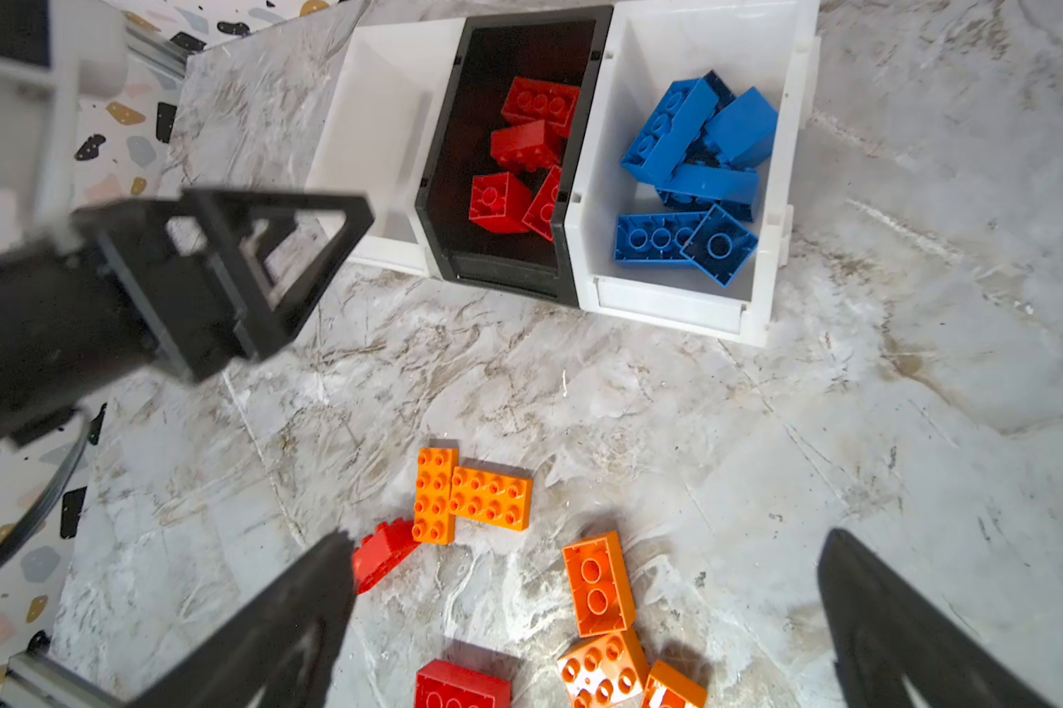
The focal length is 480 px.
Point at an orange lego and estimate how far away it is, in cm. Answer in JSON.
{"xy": [594, 562], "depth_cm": 30.2}
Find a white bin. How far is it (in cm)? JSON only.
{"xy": [745, 36], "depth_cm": 28.6}
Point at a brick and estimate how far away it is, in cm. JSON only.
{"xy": [491, 498], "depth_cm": 34.3}
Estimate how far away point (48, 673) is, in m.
0.517
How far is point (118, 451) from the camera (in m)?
0.550
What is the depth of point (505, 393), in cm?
36.7
